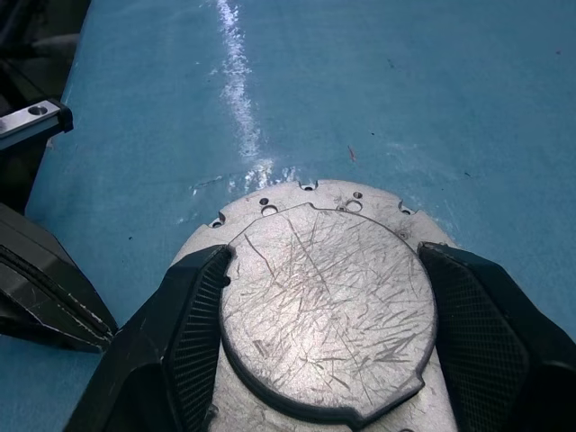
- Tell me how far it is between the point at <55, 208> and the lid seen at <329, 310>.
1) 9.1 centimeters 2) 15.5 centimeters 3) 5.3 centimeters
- 2)
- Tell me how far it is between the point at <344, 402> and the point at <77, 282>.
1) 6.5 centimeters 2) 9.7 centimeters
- 2)
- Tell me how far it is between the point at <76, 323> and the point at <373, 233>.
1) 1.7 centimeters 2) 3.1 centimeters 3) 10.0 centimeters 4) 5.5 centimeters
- 3)
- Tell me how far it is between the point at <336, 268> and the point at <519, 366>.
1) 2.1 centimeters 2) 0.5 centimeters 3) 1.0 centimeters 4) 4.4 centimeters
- 4)
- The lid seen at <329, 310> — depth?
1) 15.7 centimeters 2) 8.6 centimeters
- 2)
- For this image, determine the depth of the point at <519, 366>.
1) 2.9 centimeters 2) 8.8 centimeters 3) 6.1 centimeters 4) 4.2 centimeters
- 3)
